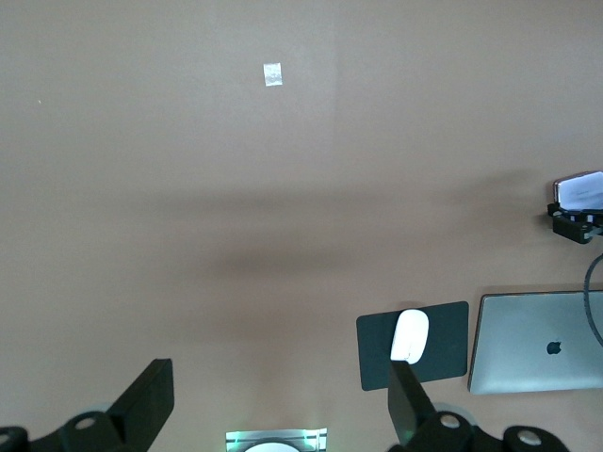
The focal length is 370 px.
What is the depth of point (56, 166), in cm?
53.5
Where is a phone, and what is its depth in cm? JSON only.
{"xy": [583, 188], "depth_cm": 59.4}
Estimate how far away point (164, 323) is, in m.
0.622
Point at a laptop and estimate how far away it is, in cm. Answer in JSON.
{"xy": [537, 353], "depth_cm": 69.1}
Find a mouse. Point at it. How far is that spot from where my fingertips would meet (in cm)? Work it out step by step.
Where the fingertips would meet: pixel (281, 368), depth ≈ 16.4 cm
Mouse: pixel (410, 335), depth ≈ 64.9 cm
Ahead = object depth - fingertip depth = 64.9 - 16.4 = 48.5 cm
Right of the fingertips ≈ 19.9 cm
Down from the fingertips ≈ 12.6 cm
Straight-line distance = √(ahead² + right² + down²) = √(48.5² + 19.9² + 12.6²) = 53.9 cm
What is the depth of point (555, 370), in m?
0.706
